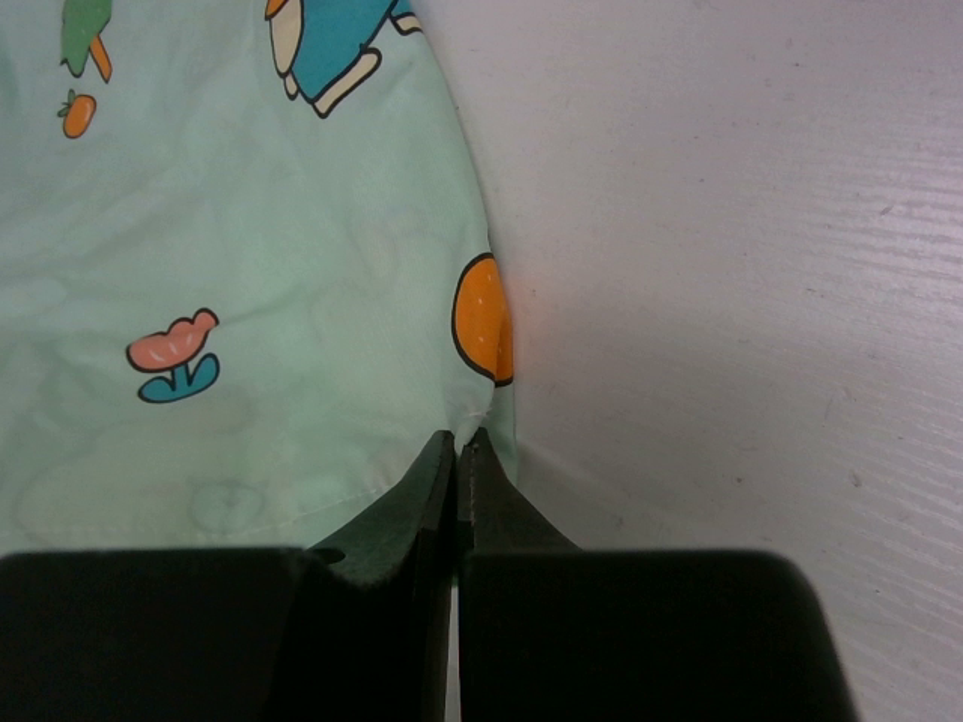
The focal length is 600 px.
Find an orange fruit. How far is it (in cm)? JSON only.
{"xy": [479, 315], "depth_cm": 15.3}
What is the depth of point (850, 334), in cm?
11.5
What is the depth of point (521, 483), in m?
0.153
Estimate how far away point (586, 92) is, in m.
0.142
